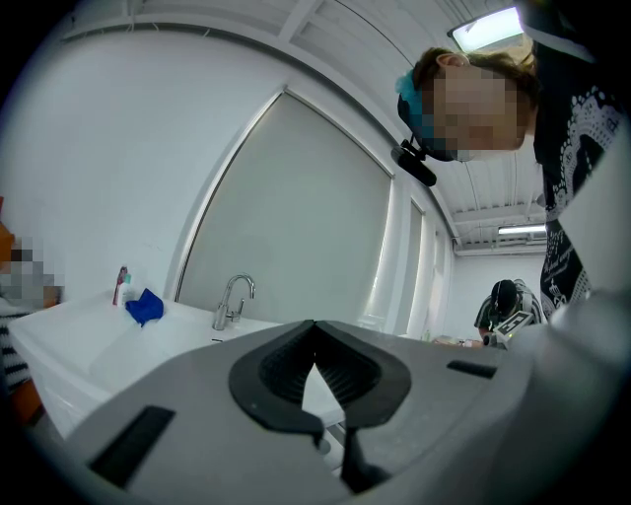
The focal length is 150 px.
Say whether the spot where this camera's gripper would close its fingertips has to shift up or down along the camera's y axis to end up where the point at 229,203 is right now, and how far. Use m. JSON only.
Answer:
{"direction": "up", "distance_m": 0.316}

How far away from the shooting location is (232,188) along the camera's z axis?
2.531 ft

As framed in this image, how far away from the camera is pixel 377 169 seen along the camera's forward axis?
1.570m

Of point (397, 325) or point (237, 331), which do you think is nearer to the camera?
point (237, 331)

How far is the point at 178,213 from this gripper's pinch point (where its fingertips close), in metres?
0.733

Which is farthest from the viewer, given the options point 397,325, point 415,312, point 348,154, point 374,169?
point 415,312

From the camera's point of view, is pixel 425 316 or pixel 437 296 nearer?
pixel 425 316

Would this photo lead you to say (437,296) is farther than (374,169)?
Yes

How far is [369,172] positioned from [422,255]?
1.625 m

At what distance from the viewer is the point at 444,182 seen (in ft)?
6.028

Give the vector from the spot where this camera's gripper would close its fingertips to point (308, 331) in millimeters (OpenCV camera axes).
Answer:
(-13, 3, -16)

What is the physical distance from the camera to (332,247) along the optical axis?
115.6 cm

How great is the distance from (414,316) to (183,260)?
8.886ft

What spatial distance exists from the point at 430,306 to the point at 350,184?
2.695 m

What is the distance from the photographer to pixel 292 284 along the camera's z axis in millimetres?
962

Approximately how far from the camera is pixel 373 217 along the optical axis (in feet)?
4.789

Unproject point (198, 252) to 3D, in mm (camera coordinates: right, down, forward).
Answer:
(-618, 14, 671)

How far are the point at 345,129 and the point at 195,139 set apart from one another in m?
1.383

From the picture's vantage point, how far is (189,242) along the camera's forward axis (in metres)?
0.637

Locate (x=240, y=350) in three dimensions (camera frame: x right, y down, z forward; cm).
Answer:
(-3.8, 5.2, 6.3)

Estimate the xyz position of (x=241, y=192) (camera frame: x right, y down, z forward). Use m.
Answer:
(-0.440, -0.337, 0.800)

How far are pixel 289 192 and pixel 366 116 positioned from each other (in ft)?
4.321

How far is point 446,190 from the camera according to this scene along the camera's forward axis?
1967mm

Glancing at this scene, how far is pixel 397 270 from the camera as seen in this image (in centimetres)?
139.2

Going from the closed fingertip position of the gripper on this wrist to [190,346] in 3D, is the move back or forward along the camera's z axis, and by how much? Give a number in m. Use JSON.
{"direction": "forward", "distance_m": 0.245}

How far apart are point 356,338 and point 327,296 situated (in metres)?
1.091

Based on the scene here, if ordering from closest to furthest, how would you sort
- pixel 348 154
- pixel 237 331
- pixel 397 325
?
pixel 237 331
pixel 348 154
pixel 397 325
